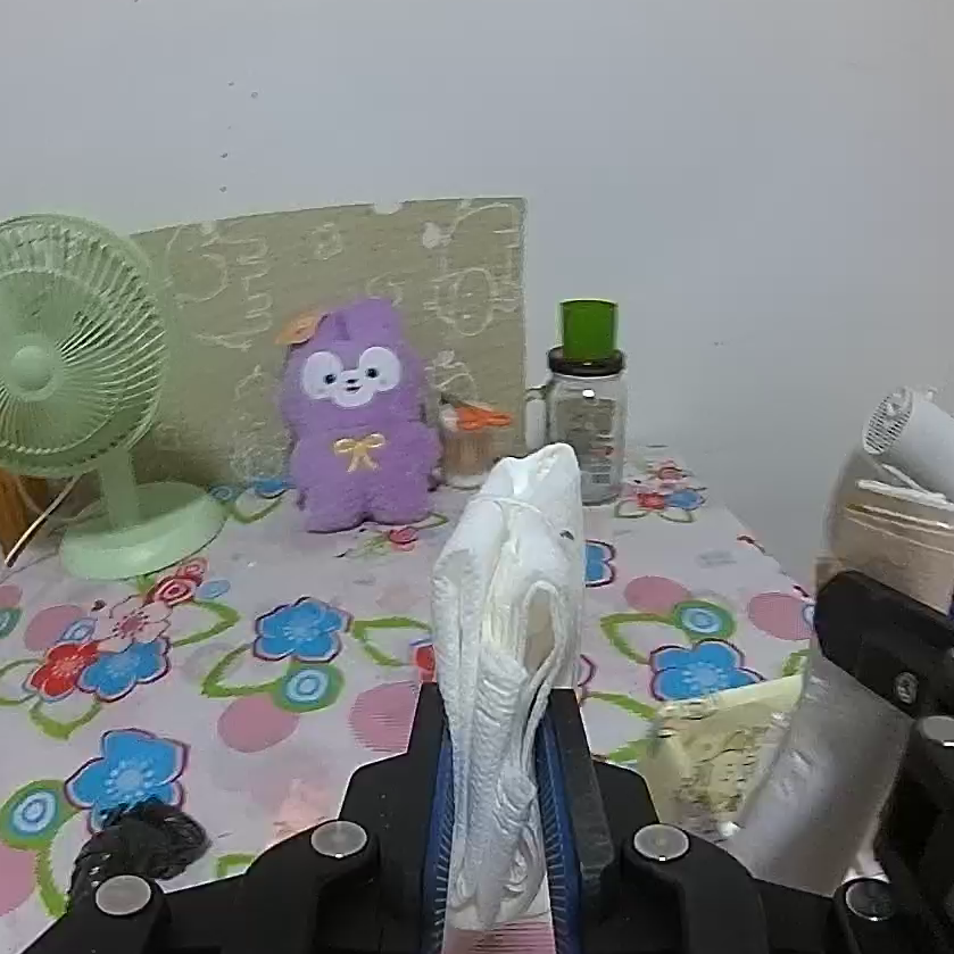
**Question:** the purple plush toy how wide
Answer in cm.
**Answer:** Approximately 13.4 cm.

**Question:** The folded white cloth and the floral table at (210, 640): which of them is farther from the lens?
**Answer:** The floral table, I'd say.

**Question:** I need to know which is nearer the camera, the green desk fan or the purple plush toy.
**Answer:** The nearer one is the green desk fan.

